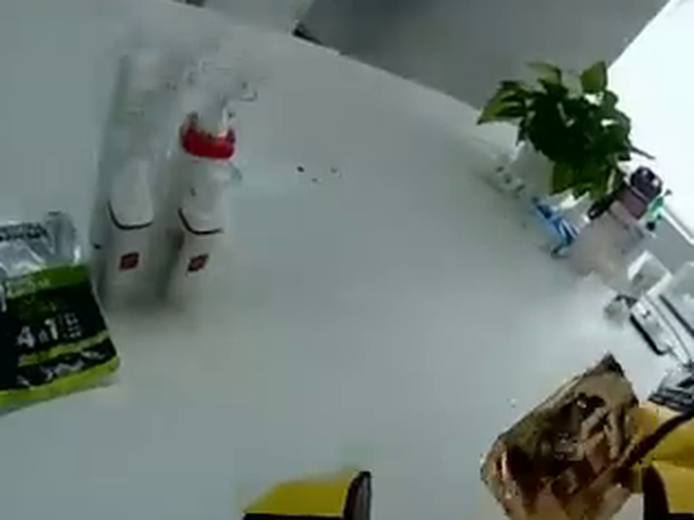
how far is point <573, 9> from point <441, 100> in real life
A) 707 mm B) 2097 mm C) 1460 mm D) 1016 mm
Answer: C
How far would I have to move to get from point <501, 111> to point <241, 153> in a straight line?
A) 342 mm B) 714 mm C) 1490 mm D) 164 mm
Answer: B
Point <241, 153> is how far from the camera?
A) 124 mm B) 262 mm C) 554 mm
Answer: C
How long would a straight line from point <269, 329> to point <406, 117> be?
A) 466 mm B) 766 mm
Answer: B
How much distance separates the camera from point <406, 117>?
A) 668 mm B) 1021 mm
Answer: B
Please tell me the depth of point <441, 100> as seen from the camera.
A) 644 mm B) 1398 mm
Answer: B
Does point <269, 329> lie farther from the camera than point <197, 146>?
A) Yes B) No
Answer: A
From where the camera is, is point <573, 9> the more distant one compared to point <501, 111>?
A) Yes B) No
Answer: A
